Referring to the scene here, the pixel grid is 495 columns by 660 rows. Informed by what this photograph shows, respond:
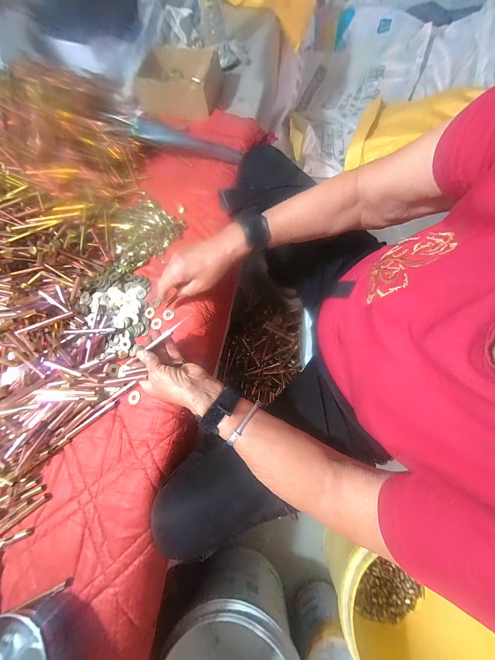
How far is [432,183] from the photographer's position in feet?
0.783

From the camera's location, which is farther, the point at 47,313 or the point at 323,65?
the point at 323,65

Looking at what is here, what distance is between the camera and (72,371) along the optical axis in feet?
1.203

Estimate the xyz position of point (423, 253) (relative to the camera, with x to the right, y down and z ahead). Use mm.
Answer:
(183, -78, 248)

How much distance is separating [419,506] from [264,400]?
0.527 m

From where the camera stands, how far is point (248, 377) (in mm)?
672

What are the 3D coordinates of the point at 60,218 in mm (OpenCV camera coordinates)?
(-379, -223, 474)

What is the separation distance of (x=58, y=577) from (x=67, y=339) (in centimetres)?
34.4

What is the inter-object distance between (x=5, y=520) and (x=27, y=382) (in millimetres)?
198

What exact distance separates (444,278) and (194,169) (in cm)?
55.2

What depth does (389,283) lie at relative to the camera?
252mm

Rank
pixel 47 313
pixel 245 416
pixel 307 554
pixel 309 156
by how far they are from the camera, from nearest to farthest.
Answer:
1. pixel 245 416
2. pixel 47 313
3. pixel 307 554
4. pixel 309 156

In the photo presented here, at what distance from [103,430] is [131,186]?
524mm

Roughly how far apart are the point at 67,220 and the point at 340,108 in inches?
53.68

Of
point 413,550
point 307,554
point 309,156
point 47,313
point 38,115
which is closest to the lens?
point 413,550

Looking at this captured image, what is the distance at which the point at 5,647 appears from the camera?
26.6 centimetres

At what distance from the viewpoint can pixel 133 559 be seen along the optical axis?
11.67 inches

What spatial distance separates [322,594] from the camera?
1.915 ft

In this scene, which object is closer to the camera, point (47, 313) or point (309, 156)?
point (47, 313)

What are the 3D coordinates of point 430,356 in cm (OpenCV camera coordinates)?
(16.4, 2.5, 20.9)

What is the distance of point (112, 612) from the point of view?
10.81 inches

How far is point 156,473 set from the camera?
0.328 meters
